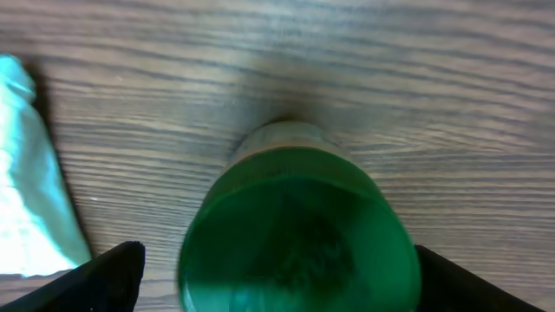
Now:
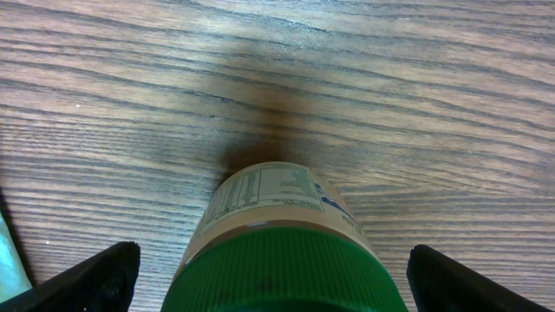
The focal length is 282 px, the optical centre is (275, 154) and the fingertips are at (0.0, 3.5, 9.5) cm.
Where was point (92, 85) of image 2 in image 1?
[132, 60]
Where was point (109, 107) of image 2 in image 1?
[146, 79]
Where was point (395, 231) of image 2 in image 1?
[398, 188]
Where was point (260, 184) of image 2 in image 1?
[273, 133]
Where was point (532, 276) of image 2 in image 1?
[529, 231]
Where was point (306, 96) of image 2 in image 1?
[313, 65]
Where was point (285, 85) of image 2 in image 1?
[295, 55]
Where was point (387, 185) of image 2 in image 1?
[388, 144]
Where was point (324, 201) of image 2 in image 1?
[327, 141]
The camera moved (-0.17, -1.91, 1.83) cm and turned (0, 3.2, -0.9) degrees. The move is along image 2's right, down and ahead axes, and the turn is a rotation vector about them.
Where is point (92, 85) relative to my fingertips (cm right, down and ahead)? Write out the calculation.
Match in image 1: (132, 60)
Lens distortion: small
Without the rotation = (132, 60) rotated by (0, -3.2, 0.9) degrees = (113, 55)
Disparity in y = 55 − 85 = -30 px
Pixels from centre = 55 − 154 = -99 px
Depth = (focal length × move down − pixels from centre × move ahead) / disparity = (282 × (-1.91) − (-99) × 1.83) / (-30) = (-538.62 − (-181.17)) / (-30) = -357.45 / (-30) = 11.9 cm
Right of the camera = (x − centre x) × depth / focal length = (92 − 275) × 11.9 / 282 = -7.7 cm
Down from the camera = (y − centre y) × depth / focal length = (85 − 154) × 11.9 / 282 = -2.9 cm
From the fingertips = (right, down, depth) − fingertips = (-7.7, -2.9, 11.9) − (0.0, 3.5, 9.5) = (-7.7, -6.4, 2.4) cm
Would closing now pinch that exact spot? no
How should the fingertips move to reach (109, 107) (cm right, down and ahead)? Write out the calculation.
Match in image 1: (146, 79)
Lens distortion: small
Without the rotation = (146, 79) rotated by (0, -3.2, 0.9) degrees = (128, 75)
Disparity in y = 75 − 107 = -32 px
Pixels from centre = 75 − 154 = -79 px
Depth = (focal length × move down − pixels from centre × move ahead) / disparity = (282 × (-1.91) − (-79) × 1.83) / (-32) = (-538.62 − (-144.57)) / (-32) = -394.05 / (-32) = 12.3 cm
Right of the camera = (x − centre x) × depth / focal length = (109 − 275) × 12.3 / 282 = -7.2 cm
Down from the camera = (y − centre y) × depth / focal length = (107 − 154) × 12.3 / 282 = -2.1 cm
From the fingertips = (right, down, depth) − fingertips = (-7.2, -2.1, 12.3) − (0.0, 3.5, 9.5) = (-7.2, -5.6, 2.8) cm
Would closing now pinch that exact spot? no
